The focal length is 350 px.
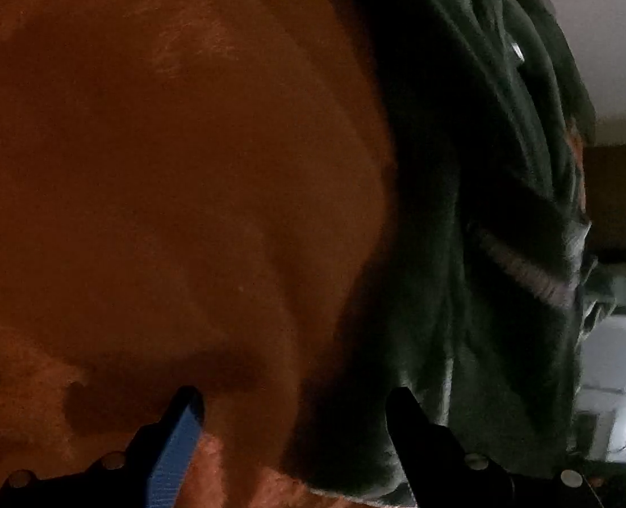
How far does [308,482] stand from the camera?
0.146 metres

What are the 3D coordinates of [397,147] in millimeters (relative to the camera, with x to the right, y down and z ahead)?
(51, -64, 196)

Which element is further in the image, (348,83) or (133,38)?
(348,83)

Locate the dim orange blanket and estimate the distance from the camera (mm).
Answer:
(99, 171), 100 mm

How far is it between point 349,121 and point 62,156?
134 mm

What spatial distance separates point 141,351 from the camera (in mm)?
106

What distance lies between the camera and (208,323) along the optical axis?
0.124 m

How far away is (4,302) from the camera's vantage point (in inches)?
2.99

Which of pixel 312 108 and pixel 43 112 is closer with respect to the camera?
pixel 43 112

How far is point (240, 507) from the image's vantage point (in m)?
0.125

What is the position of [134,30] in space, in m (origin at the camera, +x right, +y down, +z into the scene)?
(-0.069, -0.093, 0.104)

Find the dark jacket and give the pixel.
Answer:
(468, 199)

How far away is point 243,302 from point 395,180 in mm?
111

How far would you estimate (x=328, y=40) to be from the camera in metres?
0.167

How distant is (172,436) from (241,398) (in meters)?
0.050

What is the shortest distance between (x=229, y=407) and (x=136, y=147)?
107 mm

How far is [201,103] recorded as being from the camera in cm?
12.5

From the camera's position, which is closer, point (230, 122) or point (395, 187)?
point (230, 122)

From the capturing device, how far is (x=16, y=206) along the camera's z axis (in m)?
0.080
